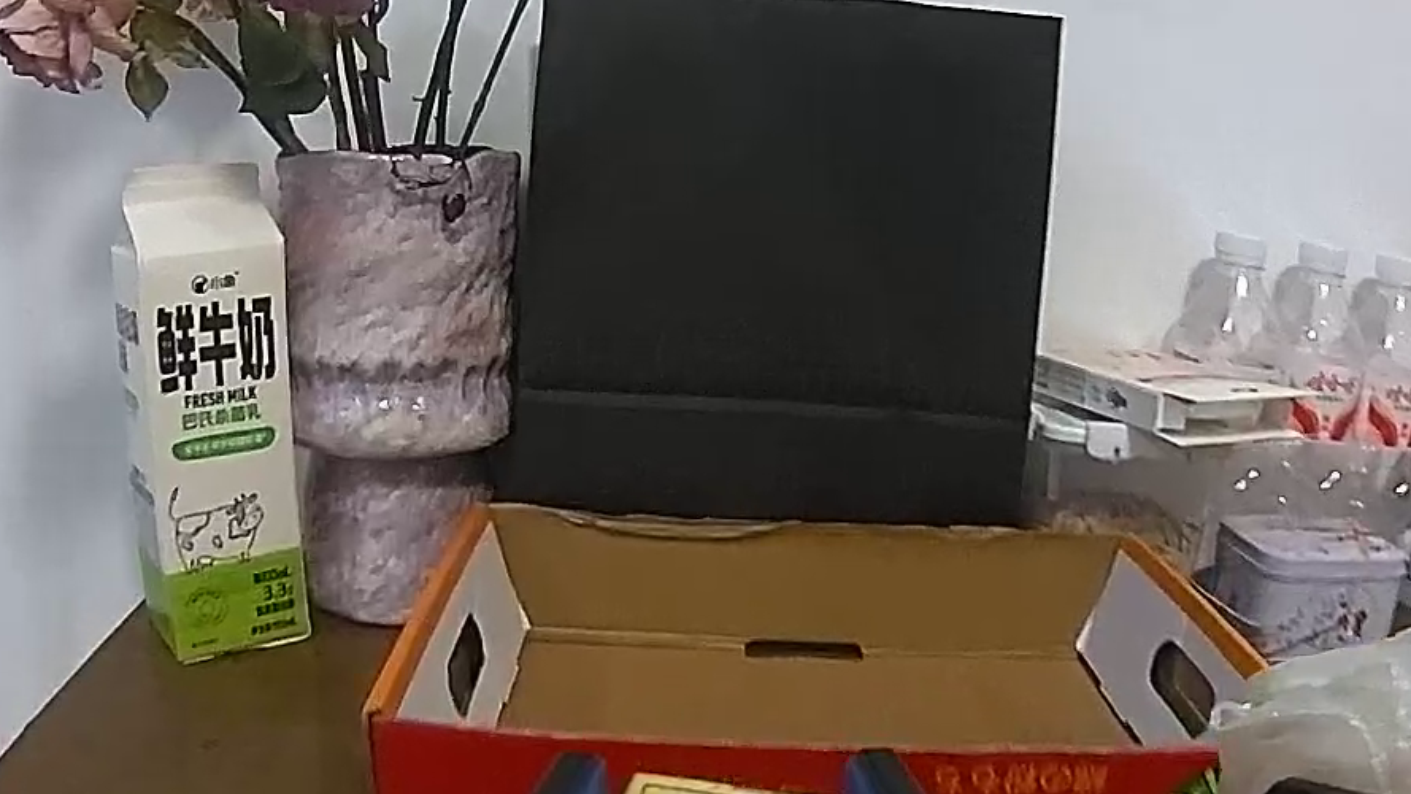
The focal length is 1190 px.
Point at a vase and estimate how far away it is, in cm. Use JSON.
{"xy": [396, 242], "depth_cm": 52.8}
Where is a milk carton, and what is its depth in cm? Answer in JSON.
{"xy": [200, 262], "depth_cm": 49.0}
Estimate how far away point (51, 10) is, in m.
0.39
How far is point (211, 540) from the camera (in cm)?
52.4
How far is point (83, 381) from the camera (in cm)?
65.9
